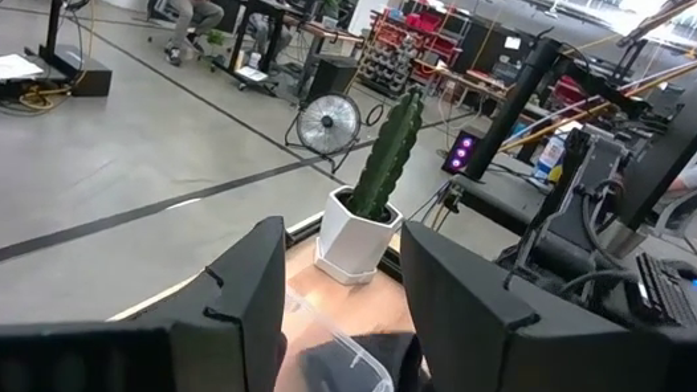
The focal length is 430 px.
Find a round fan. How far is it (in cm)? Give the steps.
Location: (327, 118)
Endpoints: (300, 138), (357, 110)
Apparent size = √((357 - 300)² + (138 - 110)²) = 64 px
Physical size ≈ 54.4 cm
Distance from the camera = focal length · physical size / apparent size = 430 · 54.4 / 64 = 365.5 cm
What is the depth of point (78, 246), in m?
1.926
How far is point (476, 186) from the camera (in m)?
1.130
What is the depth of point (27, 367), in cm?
3.6
